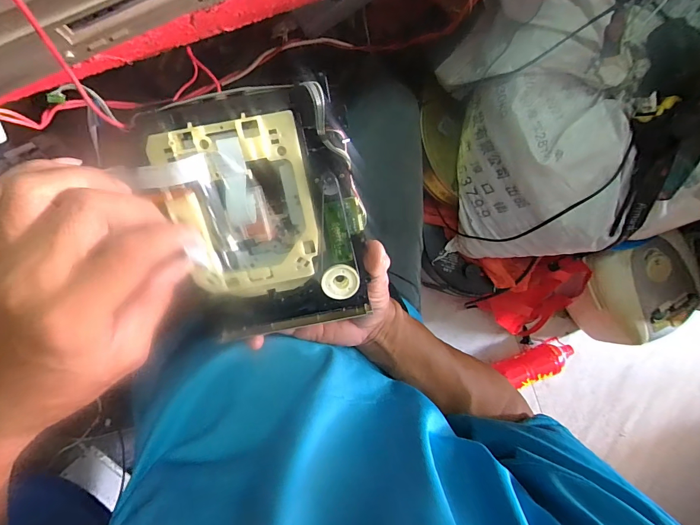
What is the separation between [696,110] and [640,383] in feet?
2.707

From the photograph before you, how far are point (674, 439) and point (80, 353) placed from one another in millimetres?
1414

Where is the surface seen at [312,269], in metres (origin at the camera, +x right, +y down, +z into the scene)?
(-0.027, 0.005, 0.268)

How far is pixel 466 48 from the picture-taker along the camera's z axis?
56.6cm

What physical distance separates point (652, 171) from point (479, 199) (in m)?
0.231

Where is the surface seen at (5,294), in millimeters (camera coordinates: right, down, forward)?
(-164, 15, 177)

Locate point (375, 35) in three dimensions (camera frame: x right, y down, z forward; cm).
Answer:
(4.4, -38.5, 63.1)

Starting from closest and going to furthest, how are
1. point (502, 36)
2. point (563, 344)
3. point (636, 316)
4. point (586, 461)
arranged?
point (586, 461) → point (502, 36) → point (636, 316) → point (563, 344)

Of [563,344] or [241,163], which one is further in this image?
[563,344]

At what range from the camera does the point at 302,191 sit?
0.244 m

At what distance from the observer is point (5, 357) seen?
0.611ft

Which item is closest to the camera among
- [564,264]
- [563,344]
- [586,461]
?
[586,461]

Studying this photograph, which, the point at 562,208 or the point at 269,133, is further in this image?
the point at 562,208

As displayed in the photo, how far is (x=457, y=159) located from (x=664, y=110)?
0.897 feet

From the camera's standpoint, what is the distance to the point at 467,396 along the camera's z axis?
1.309 feet

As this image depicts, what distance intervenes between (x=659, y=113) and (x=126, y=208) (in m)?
0.600

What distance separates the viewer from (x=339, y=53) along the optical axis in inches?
28.67

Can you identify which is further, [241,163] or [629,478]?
[629,478]

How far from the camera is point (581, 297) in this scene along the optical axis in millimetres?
925

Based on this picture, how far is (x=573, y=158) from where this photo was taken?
514mm

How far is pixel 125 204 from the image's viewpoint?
0.205 metres

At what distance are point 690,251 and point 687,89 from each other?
1.878 ft

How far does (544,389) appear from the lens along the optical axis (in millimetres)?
1045
